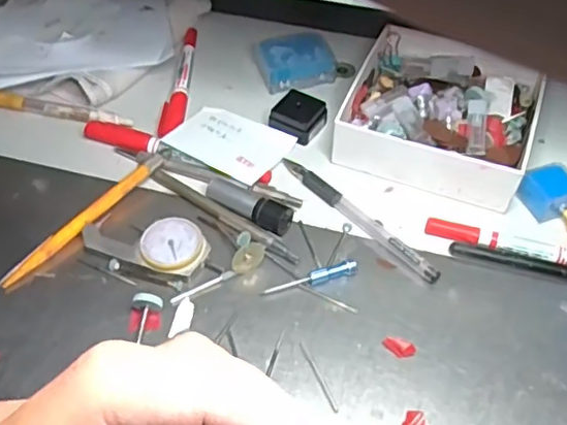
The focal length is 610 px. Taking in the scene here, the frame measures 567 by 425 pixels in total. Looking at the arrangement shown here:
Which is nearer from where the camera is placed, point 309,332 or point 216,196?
point 309,332

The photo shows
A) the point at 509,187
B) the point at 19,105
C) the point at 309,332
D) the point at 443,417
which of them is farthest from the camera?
the point at 19,105

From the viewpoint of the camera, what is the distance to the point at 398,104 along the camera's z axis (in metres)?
0.433

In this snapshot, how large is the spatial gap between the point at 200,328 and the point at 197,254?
4.8 cm

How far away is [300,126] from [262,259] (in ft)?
0.384

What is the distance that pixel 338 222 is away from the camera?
39.8 centimetres

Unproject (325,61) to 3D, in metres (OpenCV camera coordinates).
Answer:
(0.033, -0.119, 0.482)

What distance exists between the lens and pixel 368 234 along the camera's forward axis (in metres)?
0.394

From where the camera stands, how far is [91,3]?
521 mm

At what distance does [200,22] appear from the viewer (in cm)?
53.8

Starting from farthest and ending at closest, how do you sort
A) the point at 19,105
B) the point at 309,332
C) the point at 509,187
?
the point at 19,105, the point at 509,187, the point at 309,332

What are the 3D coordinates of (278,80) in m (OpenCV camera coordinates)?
(-0.004, -0.102, 0.473)

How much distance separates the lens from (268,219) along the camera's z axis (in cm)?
38.7

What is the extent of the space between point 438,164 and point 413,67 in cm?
10.6

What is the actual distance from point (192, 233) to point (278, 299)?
2.66 inches

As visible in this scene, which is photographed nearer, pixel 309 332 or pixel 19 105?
pixel 309 332

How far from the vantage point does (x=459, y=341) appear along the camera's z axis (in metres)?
0.345

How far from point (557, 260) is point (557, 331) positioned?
4.8cm

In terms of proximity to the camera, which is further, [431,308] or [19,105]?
[19,105]

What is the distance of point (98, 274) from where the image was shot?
14.49 inches

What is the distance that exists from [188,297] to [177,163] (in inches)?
4.30

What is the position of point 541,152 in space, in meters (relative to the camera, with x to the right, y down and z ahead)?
(0.189, -0.044, 0.447)

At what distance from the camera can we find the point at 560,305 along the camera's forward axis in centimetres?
35.9
